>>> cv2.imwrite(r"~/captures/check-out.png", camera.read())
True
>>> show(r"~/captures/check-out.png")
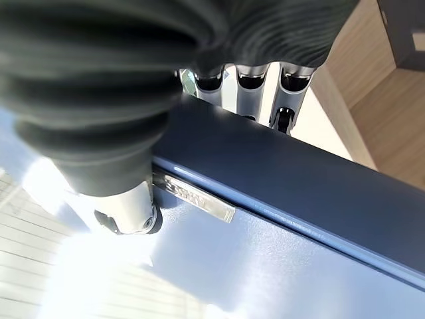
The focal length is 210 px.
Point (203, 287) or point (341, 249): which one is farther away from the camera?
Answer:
Point (203, 287).
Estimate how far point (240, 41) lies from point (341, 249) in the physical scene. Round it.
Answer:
~9 cm.
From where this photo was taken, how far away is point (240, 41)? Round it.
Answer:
~8 cm.
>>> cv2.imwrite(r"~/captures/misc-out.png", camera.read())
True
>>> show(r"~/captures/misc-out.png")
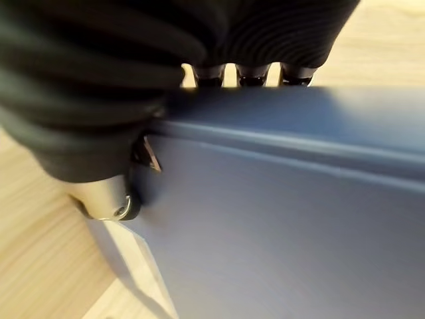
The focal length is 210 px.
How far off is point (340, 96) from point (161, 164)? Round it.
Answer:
~7 cm.
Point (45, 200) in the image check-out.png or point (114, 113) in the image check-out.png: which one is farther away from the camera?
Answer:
Point (45, 200) in the image check-out.png.
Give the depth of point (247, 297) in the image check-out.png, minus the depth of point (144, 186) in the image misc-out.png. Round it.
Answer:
6 cm.
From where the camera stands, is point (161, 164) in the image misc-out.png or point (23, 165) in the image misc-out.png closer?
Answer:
Point (161, 164) in the image misc-out.png.
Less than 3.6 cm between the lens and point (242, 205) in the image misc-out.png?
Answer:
No.
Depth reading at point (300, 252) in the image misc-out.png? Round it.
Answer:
~7 cm.
